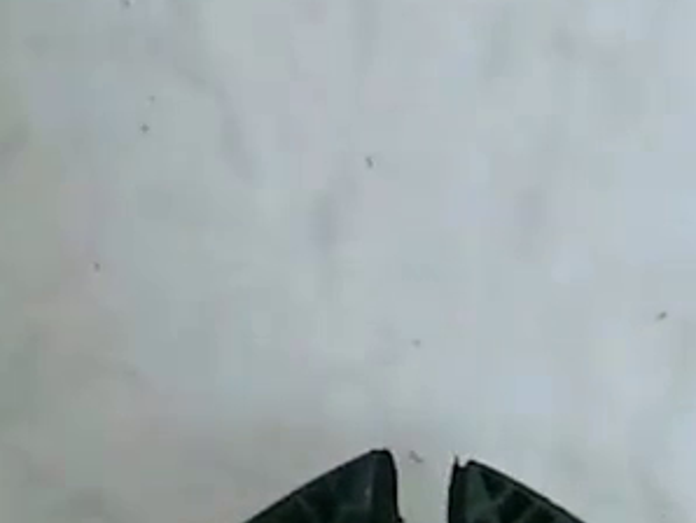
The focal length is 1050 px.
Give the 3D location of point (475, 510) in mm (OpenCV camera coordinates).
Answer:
(15, 29, 119)

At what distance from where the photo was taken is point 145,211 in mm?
171

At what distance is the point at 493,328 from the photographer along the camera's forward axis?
160mm

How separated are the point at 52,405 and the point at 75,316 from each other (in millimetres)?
14

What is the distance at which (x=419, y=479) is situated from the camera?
0.158 m

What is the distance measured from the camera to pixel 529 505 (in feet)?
0.391

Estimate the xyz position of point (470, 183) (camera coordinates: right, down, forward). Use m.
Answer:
(0.019, -0.012, 0.165)

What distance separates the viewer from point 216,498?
162 millimetres

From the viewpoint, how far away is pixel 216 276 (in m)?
0.168

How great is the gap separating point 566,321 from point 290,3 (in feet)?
0.220

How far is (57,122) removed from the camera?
176mm

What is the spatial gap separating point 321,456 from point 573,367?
0.041 metres

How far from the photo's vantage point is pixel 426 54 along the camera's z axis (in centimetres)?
16.9

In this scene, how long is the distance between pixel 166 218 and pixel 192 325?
0.058ft

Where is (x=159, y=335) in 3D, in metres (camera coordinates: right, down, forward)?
(-0.029, 0.012, 0.167)

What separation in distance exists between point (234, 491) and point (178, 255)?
3.8 cm

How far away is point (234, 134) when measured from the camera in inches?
6.75
